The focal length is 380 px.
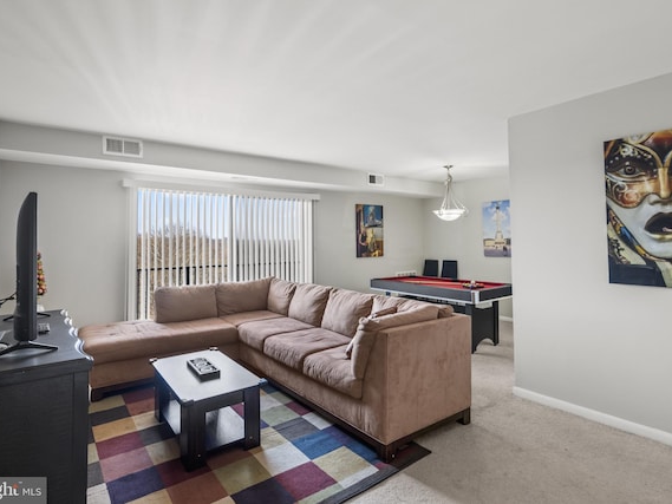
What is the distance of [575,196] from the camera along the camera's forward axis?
2.90m

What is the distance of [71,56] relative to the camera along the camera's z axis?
7.36ft

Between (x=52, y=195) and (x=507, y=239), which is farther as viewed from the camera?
(x=507, y=239)

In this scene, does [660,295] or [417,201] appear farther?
[417,201]

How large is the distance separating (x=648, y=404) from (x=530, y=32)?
99.8 inches

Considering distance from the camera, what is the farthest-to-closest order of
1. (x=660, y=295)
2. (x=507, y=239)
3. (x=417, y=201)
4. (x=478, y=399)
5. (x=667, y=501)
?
(x=417, y=201) → (x=507, y=239) → (x=478, y=399) → (x=660, y=295) → (x=667, y=501)

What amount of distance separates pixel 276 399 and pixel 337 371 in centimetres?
93

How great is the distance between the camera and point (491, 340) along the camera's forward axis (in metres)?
4.90

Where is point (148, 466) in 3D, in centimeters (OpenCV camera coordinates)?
(-112, 128, 226)

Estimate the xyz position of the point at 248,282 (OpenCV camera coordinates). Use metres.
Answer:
(-1.13, 0.40, 4.90)

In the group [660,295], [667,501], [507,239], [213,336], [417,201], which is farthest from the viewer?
[417,201]

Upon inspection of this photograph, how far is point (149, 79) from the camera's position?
256 centimetres

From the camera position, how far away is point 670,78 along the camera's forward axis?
8.04ft

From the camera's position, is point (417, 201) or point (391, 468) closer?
point (391, 468)

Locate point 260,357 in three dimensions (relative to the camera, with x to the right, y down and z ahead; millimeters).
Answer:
(-725, 1010, 3638)

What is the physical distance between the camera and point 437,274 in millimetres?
7287

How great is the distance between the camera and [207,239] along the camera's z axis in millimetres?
5058

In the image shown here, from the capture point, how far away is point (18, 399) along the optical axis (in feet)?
4.28

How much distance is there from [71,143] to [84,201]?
813 millimetres

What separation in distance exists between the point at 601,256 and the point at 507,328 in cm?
318

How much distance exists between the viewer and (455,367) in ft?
8.75

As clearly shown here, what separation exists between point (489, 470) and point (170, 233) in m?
4.24

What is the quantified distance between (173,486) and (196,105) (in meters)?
2.66
